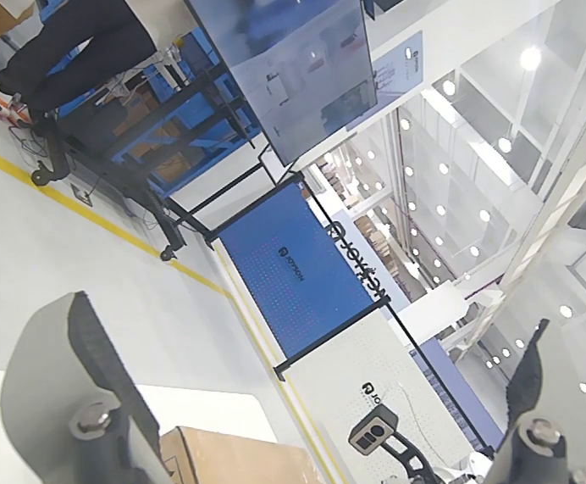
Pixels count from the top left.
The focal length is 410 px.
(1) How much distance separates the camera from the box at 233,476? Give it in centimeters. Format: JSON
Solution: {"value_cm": 33.3}
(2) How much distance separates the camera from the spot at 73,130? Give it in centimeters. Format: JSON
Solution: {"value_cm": 232.1}
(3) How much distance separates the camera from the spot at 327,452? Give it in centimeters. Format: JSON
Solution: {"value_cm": 303.6}
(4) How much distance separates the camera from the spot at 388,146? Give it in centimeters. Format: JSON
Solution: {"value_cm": 607.5}
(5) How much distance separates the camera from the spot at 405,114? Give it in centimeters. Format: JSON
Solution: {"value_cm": 607.7}
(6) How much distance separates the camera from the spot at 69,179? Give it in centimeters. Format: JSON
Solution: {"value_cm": 230.8}
